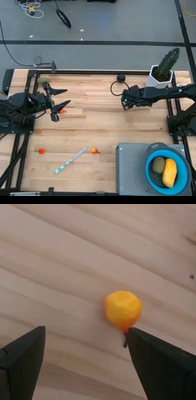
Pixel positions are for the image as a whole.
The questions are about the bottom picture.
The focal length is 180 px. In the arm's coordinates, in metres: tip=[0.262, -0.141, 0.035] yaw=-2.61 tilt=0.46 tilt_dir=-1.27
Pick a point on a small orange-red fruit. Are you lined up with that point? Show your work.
Small orange-red fruit: at (122, 310)
Spot straight below the gripper: (79, 328)
Offset right in the picture ≈ 0.032 m
Offset up in the picture ≈ 0.016 m
Picture right, in the arm's axes = (cos(yaw), sin(yaw)) = (cos(-2.61), sin(-2.61)) = (-0.862, -0.507)
Picture up, in the arm's axes = (-sin(yaw), cos(yaw)) = (0.507, -0.862)
Move = offset right × picture right + offset up × picture up = 0.032 × (-0.862, -0.507) + 0.016 × (0.507, -0.862) = (-0.019, -0.030) m
Goal = tip + move = (0.262, -0.141) + (-0.019, -0.030) = (0.243, -0.171) m
Length of the move = √((-0.019)² + (-0.030)²) = 0.036 m
Lined up (within 0.02 m)? 0.036 ≥ 0.02, so no
